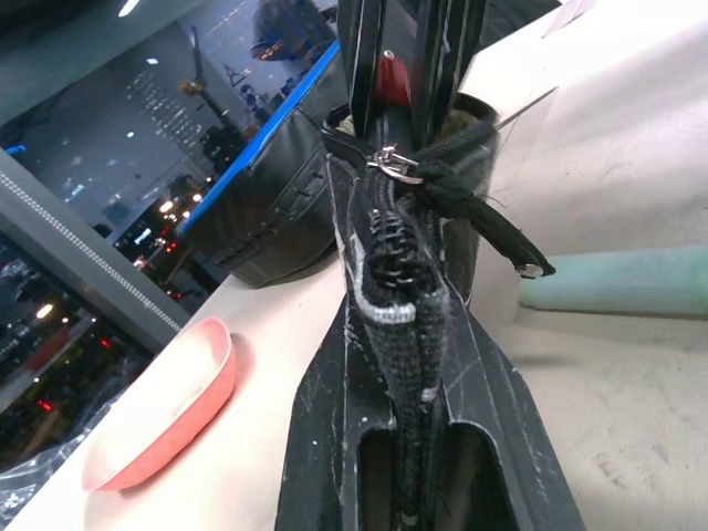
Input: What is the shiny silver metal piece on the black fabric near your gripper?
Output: It is a zipper slider.
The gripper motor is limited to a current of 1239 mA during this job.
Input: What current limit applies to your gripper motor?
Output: 1239 mA
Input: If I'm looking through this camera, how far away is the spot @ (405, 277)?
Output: Looks like 6.1 cm.
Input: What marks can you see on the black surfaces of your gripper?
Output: They have thin, pale scratches and scuffs.
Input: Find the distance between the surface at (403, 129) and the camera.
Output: The depth is 9.5 cm.
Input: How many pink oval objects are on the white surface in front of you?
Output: There is one pink oval object.
